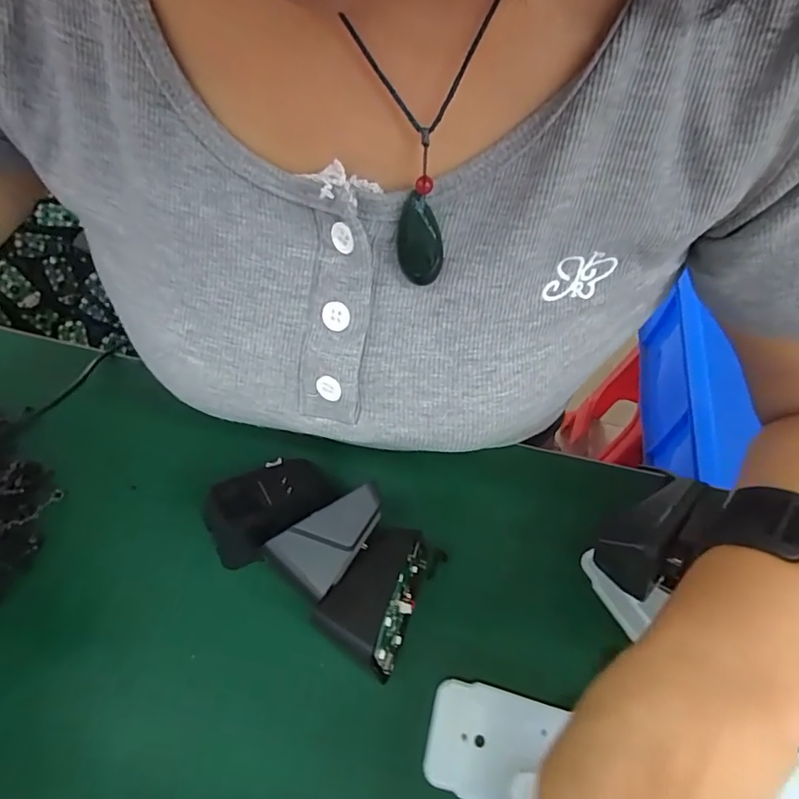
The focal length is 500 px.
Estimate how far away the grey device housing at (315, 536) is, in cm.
26.4
